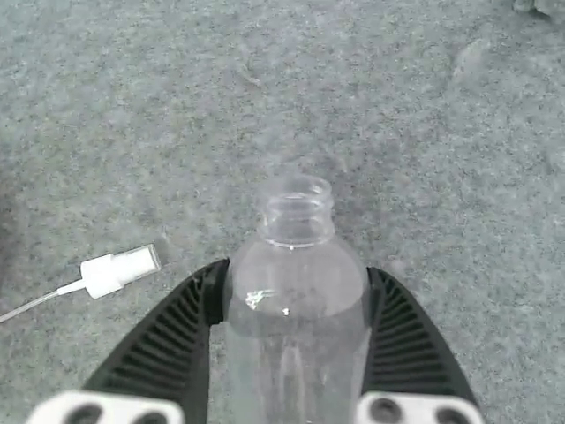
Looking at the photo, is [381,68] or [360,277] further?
[381,68]

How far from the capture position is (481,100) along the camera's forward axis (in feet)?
1.002

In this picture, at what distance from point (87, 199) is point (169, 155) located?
0.201 ft

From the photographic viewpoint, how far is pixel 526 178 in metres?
0.282

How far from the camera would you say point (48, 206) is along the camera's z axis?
10.63 inches

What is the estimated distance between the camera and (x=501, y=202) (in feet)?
0.903

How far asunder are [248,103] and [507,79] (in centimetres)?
20.3

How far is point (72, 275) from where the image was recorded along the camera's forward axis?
25.3 cm

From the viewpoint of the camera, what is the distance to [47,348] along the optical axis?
237 mm

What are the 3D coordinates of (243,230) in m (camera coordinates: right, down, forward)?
(-0.032, 0.012, 0.265)

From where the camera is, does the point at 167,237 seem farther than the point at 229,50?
No

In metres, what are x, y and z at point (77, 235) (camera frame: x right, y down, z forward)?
(-0.141, 0.015, 0.263)

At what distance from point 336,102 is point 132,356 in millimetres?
254

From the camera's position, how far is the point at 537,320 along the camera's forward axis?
0.247 meters

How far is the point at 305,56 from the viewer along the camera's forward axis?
0.320 m

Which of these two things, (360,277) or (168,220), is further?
(168,220)

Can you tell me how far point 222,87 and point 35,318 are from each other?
201 mm
